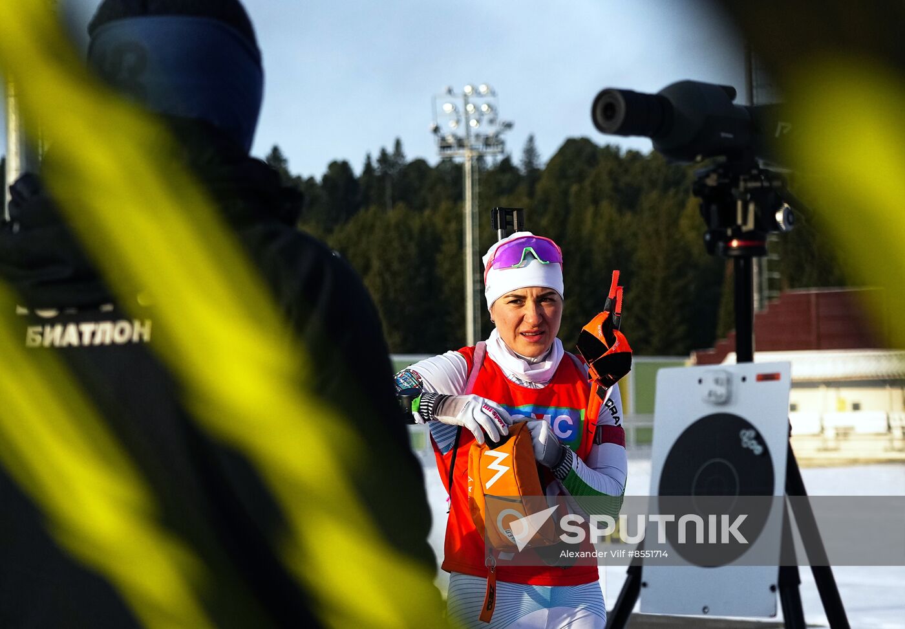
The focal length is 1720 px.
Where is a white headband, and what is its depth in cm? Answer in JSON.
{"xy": [520, 274], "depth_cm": 328.4}
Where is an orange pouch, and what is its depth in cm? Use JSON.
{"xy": [507, 491], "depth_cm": 306.1}
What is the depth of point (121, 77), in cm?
193.2
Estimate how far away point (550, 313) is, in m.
3.297
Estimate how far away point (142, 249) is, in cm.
186.9
